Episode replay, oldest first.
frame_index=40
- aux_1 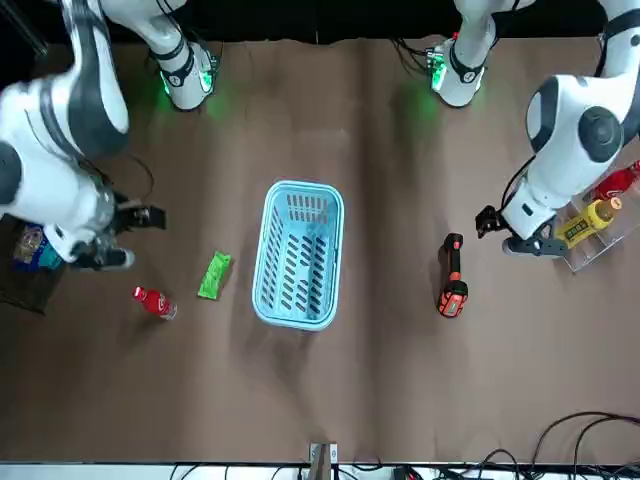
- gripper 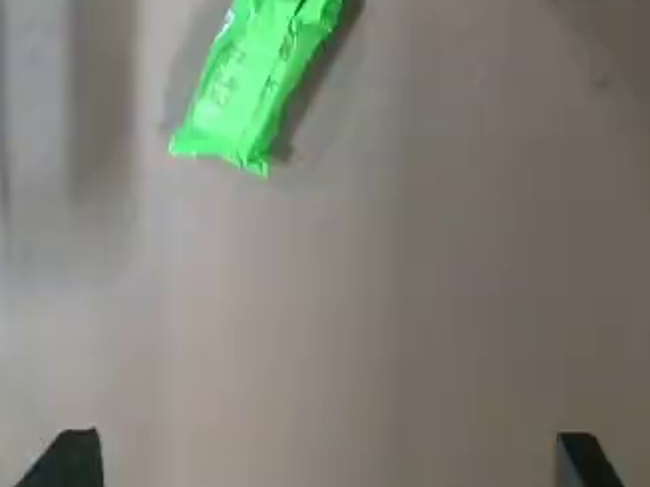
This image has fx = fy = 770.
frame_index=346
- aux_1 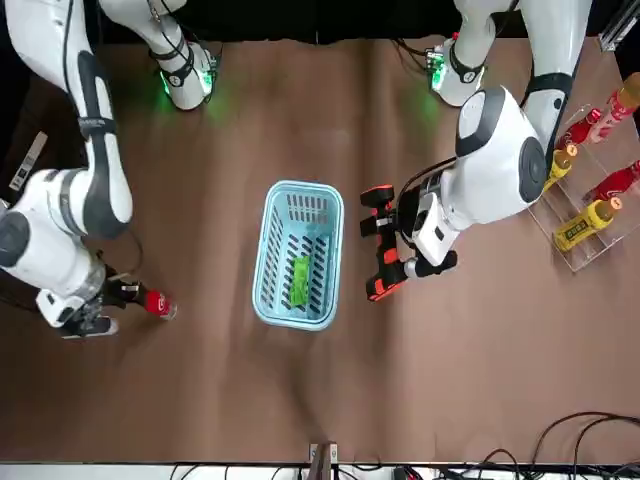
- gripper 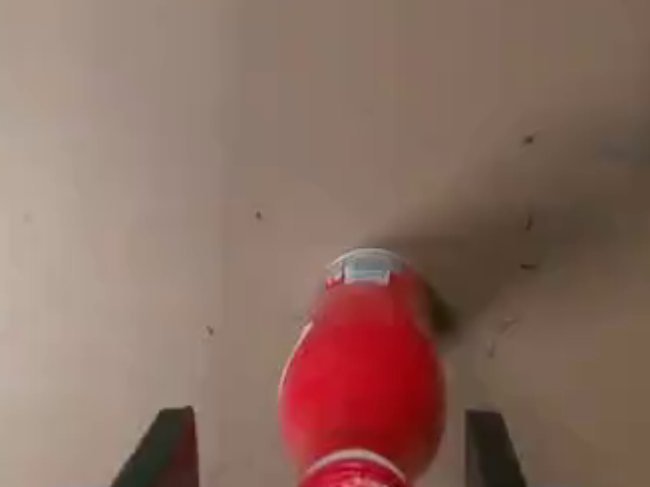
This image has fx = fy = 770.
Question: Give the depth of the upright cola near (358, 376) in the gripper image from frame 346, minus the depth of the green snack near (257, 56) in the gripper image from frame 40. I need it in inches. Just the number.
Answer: -7.0

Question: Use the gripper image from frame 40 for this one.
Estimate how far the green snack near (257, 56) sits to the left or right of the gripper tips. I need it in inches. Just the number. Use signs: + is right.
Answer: -2.1

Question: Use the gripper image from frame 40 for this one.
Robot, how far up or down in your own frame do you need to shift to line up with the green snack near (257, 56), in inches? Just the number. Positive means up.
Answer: 3.3

